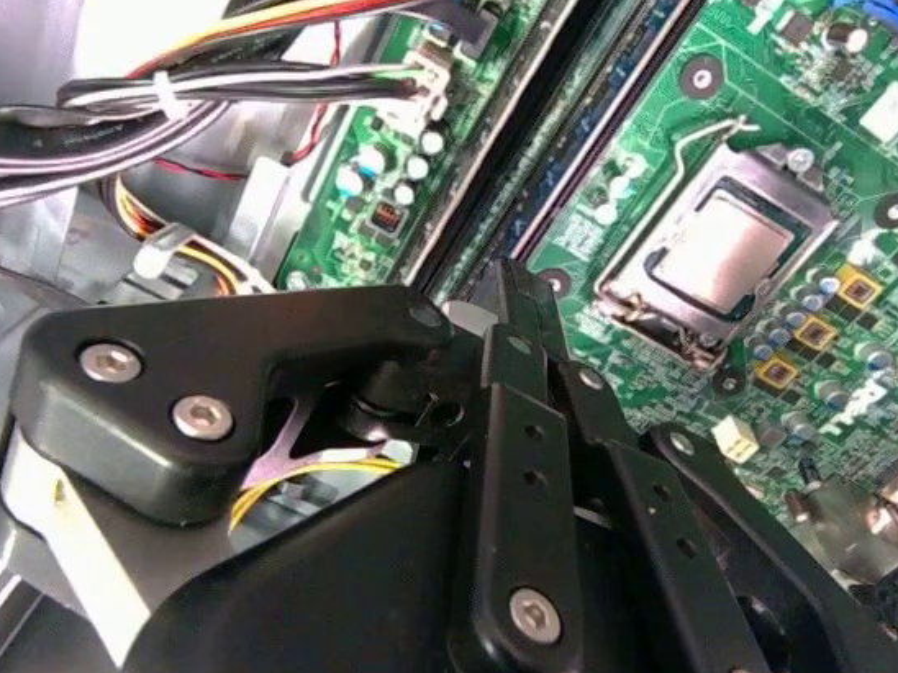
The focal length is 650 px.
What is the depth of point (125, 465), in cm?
7.0
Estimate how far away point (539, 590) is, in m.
0.068
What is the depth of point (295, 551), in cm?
6.8
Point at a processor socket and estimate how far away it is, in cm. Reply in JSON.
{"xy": [702, 264], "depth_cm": 20.2}
